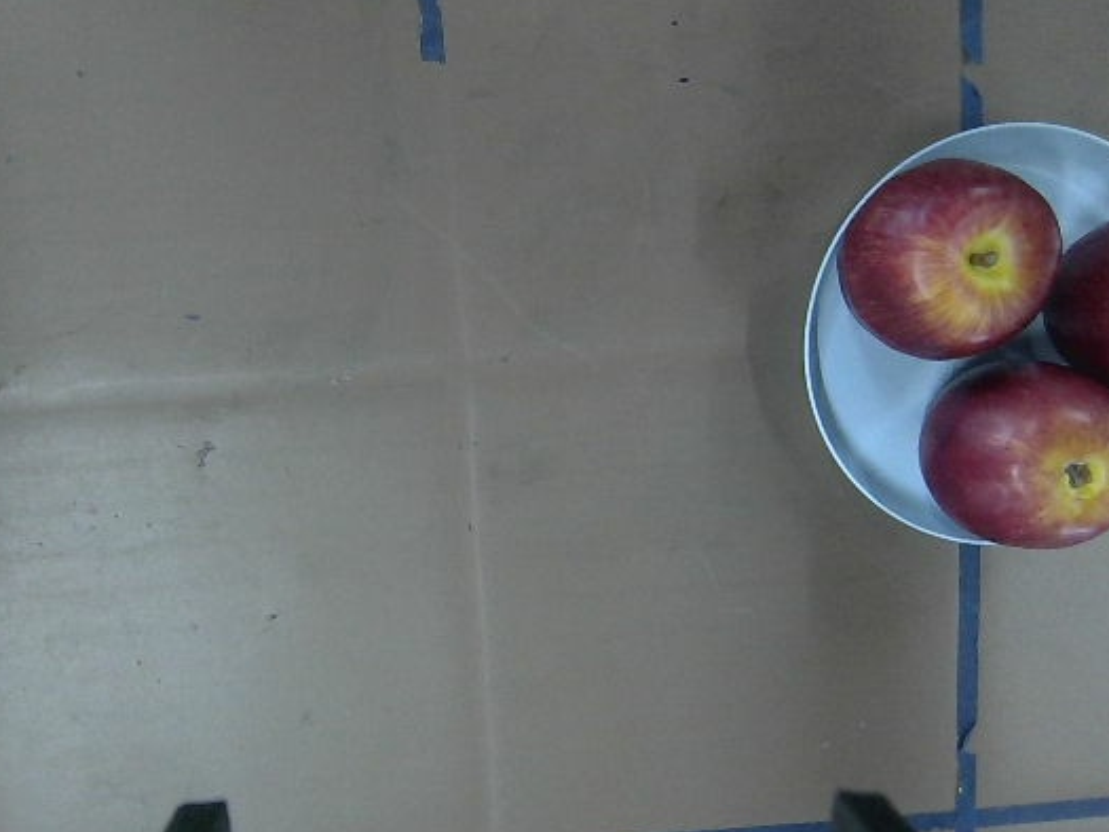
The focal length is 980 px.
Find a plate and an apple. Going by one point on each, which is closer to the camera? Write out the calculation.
Plate: pixel (873, 391), depth: about 44.3 cm
Apple: pixel (947, 260), depth: about 37.2 cm
Comparison: 37.2 < 44.3
Answer: apple
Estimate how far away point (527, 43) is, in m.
0.423
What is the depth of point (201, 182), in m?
0.427
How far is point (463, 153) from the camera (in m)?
0.428
